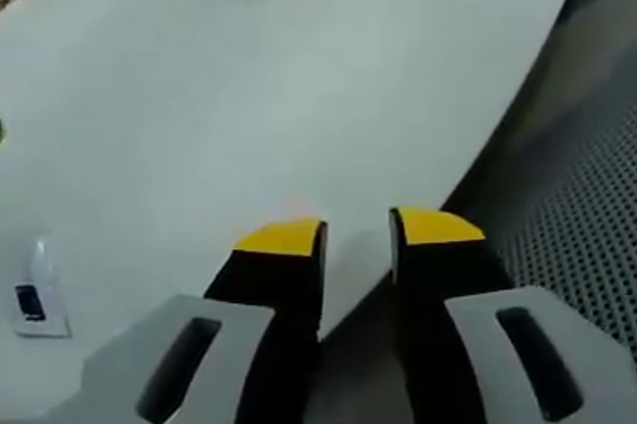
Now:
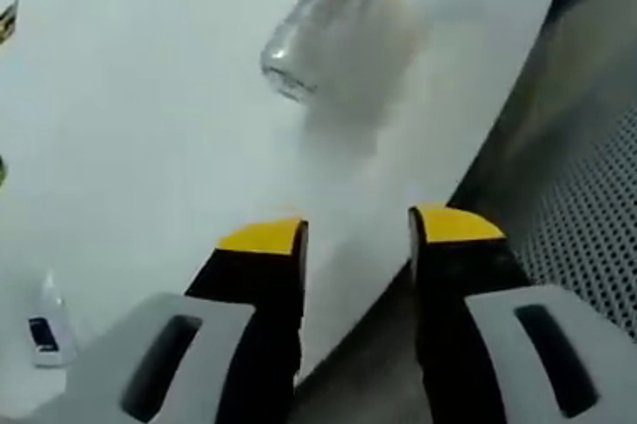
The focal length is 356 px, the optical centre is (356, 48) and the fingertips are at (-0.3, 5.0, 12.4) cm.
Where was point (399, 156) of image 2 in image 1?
[399, 147]
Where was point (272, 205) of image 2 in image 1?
[275, 190]
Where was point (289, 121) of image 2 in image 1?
[292, 105]
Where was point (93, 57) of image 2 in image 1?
[96, 26]
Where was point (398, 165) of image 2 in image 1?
[397, 155]
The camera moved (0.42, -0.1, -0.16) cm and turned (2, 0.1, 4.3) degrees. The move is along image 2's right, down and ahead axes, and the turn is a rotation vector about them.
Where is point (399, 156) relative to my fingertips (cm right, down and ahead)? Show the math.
In image 1: (399, 147)
Lens distortion: too large to triangulate
Estimated depth ≈ 16.1 cm
Right of the camera ≈ 2.0 cm
Down from the camera ≈ 5.1 cm
From the fingertips = (right, down, depth) - fingertips = (2.0, 5.1, 16.1) - (-0.3, 5.0, 12.4) = (2.3, 0.1, 3.7) cm
Is that point where the fingertips would close? no
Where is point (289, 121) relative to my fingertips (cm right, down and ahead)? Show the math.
In image 1: (292, 105)
Lens distortion: small
With the camera's turn undone = (292, 105) rotated by (-2, -0.1, -4.3) degrees = (296, 123)
Parallax in x = 296 - 289 = 7 px, too small to triangulate
Estimated depth ≈ 17.4 cm
Right of the camera = (x - centre x) · depth / focal length = (289 - 356) · 17.4 / 356 = -3.3 cm
Down from the camera = (y - centre y) · depth / focal length = (121 - 48) · 17.4 / 356 = 3.6 cm
From the fingertips = (right, down, depth) - fingertips = (-3.3, 3.6, 17.4) - (-0.3, 5.0, 12.4) = (-3.0, -1.4, 5.0) cm
Is that point where the fingertips would close? no
